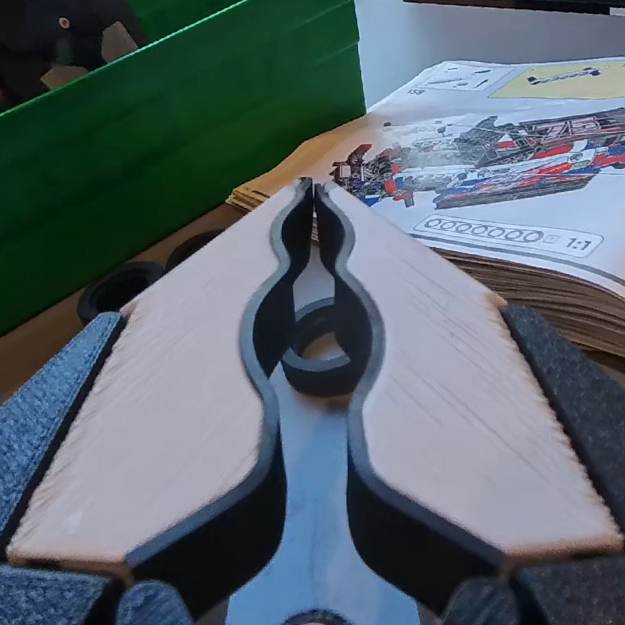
1. Measure how far the surface at (527,180) and the surface at (301,427) are from each other. Use centimetres. Digits only.
14.0
2. Measure how far the surface at (315,3) and the surface at (588,431) are from each other. Use centimetres. Digits only.
33.0
3. Which one is more in the foreground, the surface at (315,3) or the surface at (83,416)?
surface at (83,416)
4. Is the surface at (301,427) further back in the scene than the surface at (588,431)? Write 1 for yes and 0 for no.
1
5. Please tell me the depth of the surface at (515,561) as seen from the camera. Use centimetres. Digits only.
6.6
6. is the surface at (36,534) behind the surface at (527,180) depth-wise
Write 1 for yes and 0 for no.
0
7. Kindly provide the distance between the surface at (83,416) and the surface at (36,534). Use centimetres. Digits only.
1.6
